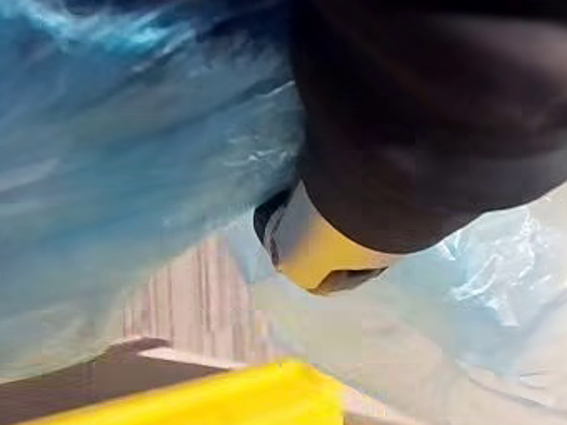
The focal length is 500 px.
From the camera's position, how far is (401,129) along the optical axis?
2.55 inches

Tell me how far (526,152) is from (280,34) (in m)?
0.04

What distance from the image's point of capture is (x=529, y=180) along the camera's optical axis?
7.5 cm

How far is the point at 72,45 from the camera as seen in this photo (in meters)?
0.07

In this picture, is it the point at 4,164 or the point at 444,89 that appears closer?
the point at 444,89

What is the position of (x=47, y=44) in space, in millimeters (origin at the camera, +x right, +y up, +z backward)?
(-32, 23, -71)

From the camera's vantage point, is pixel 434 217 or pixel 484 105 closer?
pixel 484 105

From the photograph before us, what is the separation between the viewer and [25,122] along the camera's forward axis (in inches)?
3.24

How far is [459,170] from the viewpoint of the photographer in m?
0.07

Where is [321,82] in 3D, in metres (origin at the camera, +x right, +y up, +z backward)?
(0.005, 0.018, -0.070)

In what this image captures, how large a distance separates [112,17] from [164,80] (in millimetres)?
12

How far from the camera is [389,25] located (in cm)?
5.7

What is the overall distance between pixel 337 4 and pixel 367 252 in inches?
1.86

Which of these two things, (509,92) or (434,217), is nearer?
(509,92)

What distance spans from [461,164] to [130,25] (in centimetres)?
4.8

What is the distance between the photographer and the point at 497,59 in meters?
0.05

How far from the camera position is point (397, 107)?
0.06m

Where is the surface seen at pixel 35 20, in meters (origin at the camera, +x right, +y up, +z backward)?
(-0.033, 0.026, -0.069)

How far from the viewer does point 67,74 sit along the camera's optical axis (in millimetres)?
74
